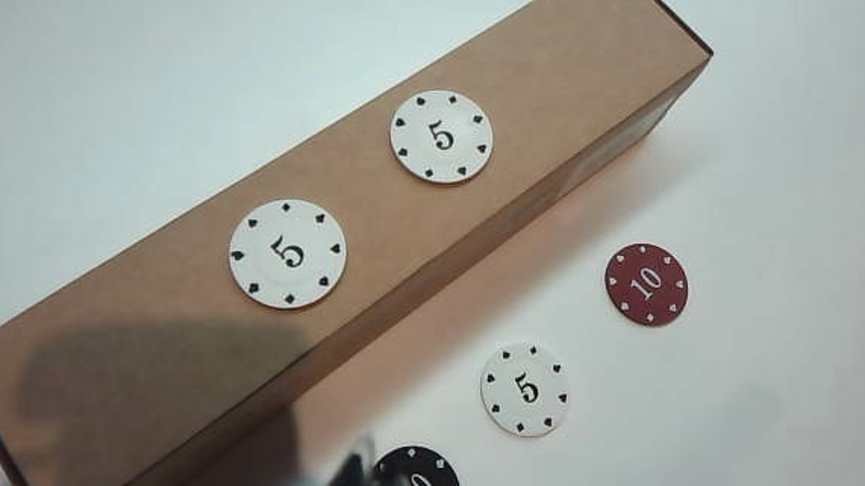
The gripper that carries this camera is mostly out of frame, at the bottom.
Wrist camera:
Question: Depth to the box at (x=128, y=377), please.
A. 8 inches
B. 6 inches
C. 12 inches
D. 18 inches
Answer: A.

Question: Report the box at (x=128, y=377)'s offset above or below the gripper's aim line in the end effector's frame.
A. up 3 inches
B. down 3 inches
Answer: B.

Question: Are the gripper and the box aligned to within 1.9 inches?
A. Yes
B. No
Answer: B.

